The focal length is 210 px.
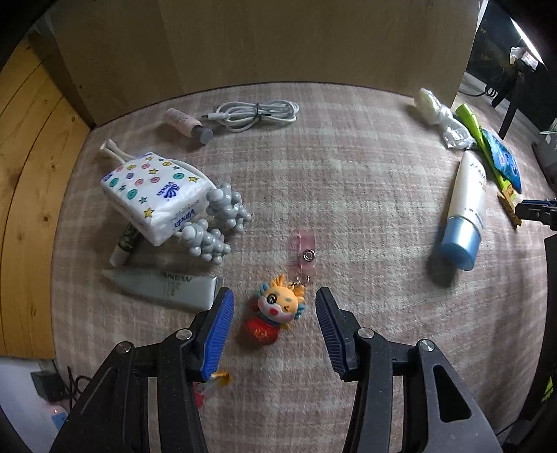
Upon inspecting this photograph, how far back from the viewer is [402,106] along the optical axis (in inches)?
7.56

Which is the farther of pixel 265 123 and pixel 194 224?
pixel 265 123

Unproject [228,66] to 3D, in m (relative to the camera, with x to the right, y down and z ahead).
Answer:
(-0.054, -0.193, 0.183)

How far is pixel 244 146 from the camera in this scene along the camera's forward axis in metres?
0.181

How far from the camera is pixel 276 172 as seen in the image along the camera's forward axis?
17.2cm

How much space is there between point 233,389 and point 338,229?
0.480ft

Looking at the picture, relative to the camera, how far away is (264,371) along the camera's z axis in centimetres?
13.2

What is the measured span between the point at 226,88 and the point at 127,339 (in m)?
0.286

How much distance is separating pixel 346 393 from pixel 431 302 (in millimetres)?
99

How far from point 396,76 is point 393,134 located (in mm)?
94

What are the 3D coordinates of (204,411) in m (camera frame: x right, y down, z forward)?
(-0.058, 0.141, 0.123)

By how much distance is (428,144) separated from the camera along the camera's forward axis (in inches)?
6.91

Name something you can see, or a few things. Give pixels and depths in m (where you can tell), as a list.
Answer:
- small dragon keychain (277,314): 0.125 m
- grey tube (167,288): 0.145 m
- pink strap (306,251): 0.153 m
- white cable (254,115)
- tissue pack (157,195): 0.113 m
- pink bottle (186,124): 0.174 m

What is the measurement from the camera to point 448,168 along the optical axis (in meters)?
0.167

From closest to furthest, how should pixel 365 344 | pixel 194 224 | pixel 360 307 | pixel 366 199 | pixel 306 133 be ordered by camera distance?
pixel 365 344, pixel 194 224, pixel 360 307, pixel 366 199, pixel 306 133

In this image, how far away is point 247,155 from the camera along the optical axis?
0.178 m

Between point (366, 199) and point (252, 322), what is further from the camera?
point (366, 199)

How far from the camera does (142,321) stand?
144 mm
